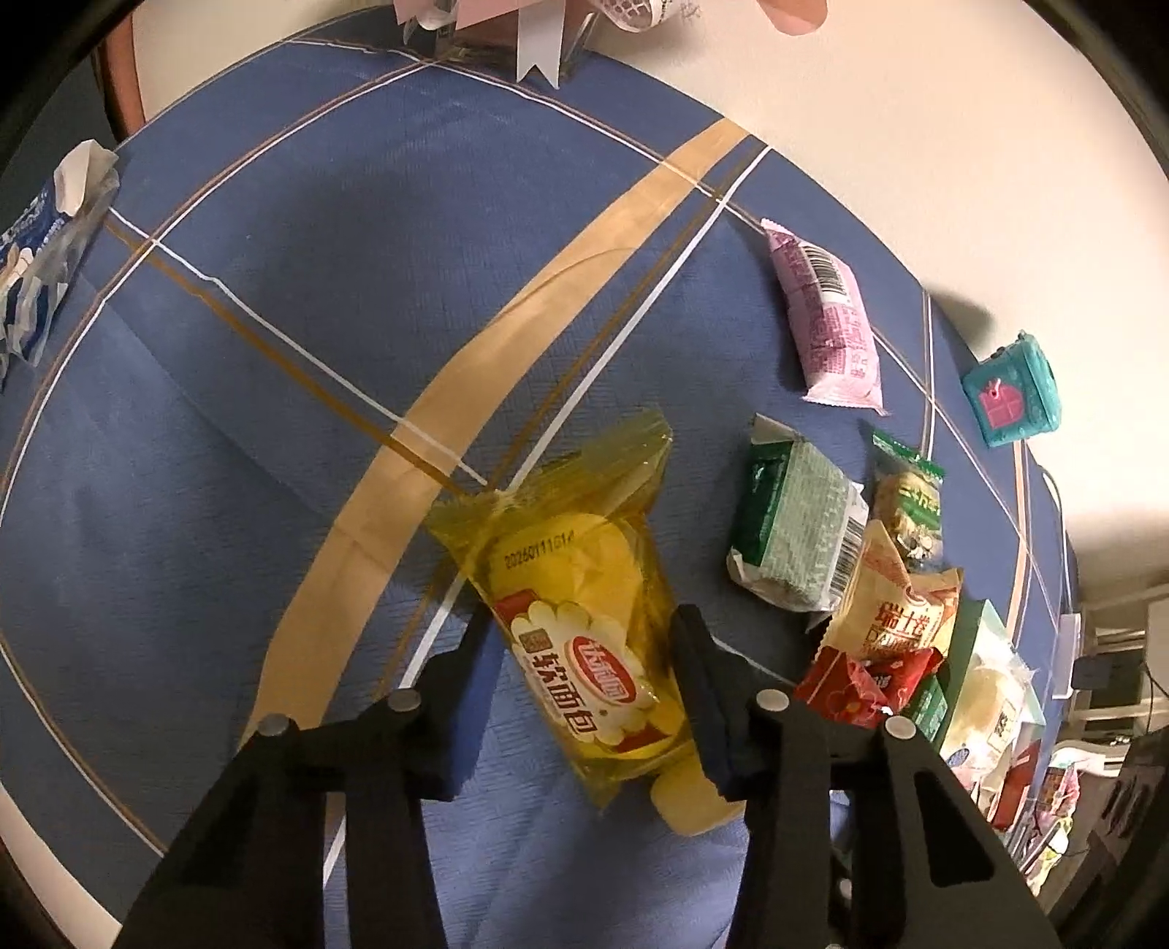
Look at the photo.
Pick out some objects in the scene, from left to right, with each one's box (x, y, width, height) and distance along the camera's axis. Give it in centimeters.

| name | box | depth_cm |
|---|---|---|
| pale yellow object | [650, 753, 95, 84] | 11.9 |
| small green snack packet | [727, 415, 141, 197] | 15.2 |
| pink snack package | [761, 220, 126, 195] | 17.8 |
| small green snack packet | [872, 430, 72, 142] | 18.6 |
| green snack package | [902, 675, 46, 67] | 15.7 |

